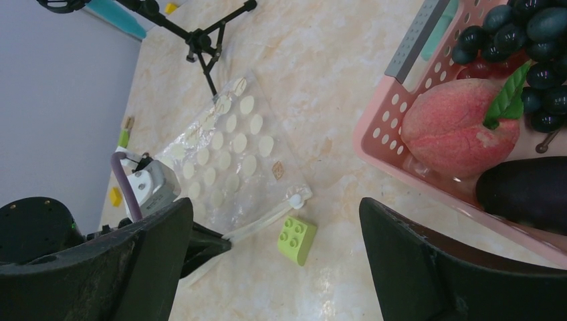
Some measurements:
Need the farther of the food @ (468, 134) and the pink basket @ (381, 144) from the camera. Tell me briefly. It's the pink basket.
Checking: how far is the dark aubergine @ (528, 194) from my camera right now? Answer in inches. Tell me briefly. The depth is 7.1 in.
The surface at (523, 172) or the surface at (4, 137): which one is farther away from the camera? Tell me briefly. I'd go with the surface at (4, 137).
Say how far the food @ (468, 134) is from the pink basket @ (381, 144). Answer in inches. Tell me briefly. roughly 2.5 in
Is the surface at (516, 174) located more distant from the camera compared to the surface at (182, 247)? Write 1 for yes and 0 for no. 1
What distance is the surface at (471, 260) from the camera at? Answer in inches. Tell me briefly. About 2.8 in from the camera.
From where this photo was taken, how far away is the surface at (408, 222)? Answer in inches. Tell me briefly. The surface at (408, 222) sits about 4.2 in away.
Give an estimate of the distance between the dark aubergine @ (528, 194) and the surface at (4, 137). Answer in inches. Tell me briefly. Best guess: 37.2 in.
